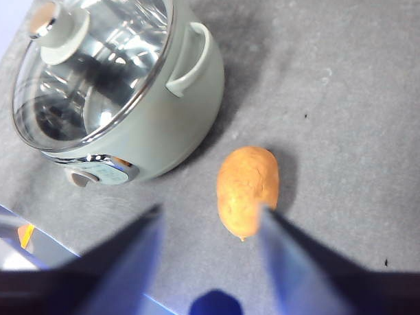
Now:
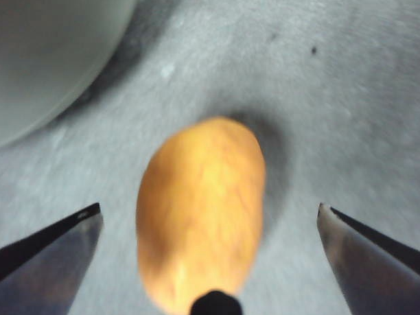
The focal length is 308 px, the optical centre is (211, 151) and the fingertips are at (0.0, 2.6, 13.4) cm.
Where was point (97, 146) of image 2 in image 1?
[203, 174]
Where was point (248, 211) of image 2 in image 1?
[262, 175]
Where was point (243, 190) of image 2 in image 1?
[259, 168]
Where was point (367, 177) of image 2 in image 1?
[339, 172]
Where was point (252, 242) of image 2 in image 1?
[265, 190]
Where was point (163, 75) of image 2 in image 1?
[233, 137]
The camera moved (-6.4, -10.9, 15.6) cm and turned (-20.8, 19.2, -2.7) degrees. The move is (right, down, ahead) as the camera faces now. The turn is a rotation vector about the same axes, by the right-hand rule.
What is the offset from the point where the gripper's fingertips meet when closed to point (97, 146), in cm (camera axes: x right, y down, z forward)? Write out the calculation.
In image 1: (203, 174)
Lens distortion: small
Corrected for the turn = (203, 174) rotated by (20.8, -19.2, 2.7) degrees = (92, 53)
Shift in y = 53 - 146 = -93 px
Pixels from centre = 53 - 151 = -98 px
Depth = (focal length * move down - pixels from centre * move ahead) / shift = (308 * (-10.9) - (-98) * 15.6) / (-93) = (-3357.2 - (-1528.8)) / (-93) = -1828.4 / (-93) = 19.7 cm
Right of the camera = (x - centre x) * depth / focal length = (97 - 211) * 19.7 / 308 = -7.3 cm
Down from the camera = (y - centre y) * depth / focal length = (146 - 151) * 19.7 / 308 = -0.3 cm
From the fingertips = (right, down, depth) - fingertips = (-7.3, -0.3, 19.7) - (0.0, 2.6, 13.4) = (-7.3, -2.9, 6.3) cm
Would closing now pinch that exact spot? no
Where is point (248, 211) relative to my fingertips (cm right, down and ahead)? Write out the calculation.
In image 1: (262, 175)
Lens distortion: small
Corrected for the turn = (262, 175) rotated by (20.8, -19.2, 2.7) degrees = (158, 60)
Shift in y = 60 - 211 = -151 px
Pixels from centre = 60 - 151 = -91 px
Depth = (focal length * move down - pixels from centre * move ahead) / shift = (308 * (-10.9) - (-91) * 15.6) / (-151) = (-3357.2 - (-1419.6)) / (-151) = -1937.6 / (-151) = 12.8 cm
Right of the camera = (x - centre x) * depth / focal length = (248 - 211) * 12.8 / 308 = 1.5 cm
Down from the camera = (y - centre y) * depth / focal length = (211 - 151) * 12.8 / 308 = 2.5 cm
From the fingertips = (right, down, depth) - fingertips = (1.5, 2.5, 12.8) - (0.0, 2.6, 13.4) = (1.5, -0.1, -0.6) cm
Would closing now pinch that exact spot? yes
